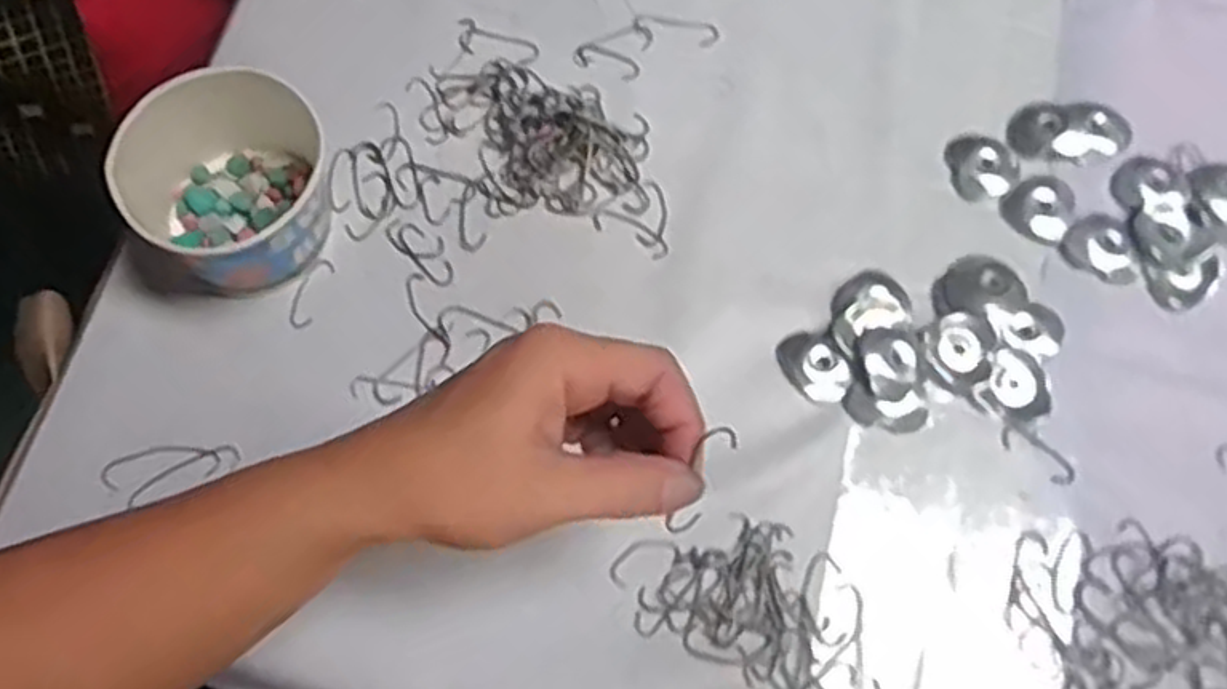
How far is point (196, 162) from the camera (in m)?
0.449
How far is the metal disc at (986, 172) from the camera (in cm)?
52.8
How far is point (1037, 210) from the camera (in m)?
0.514
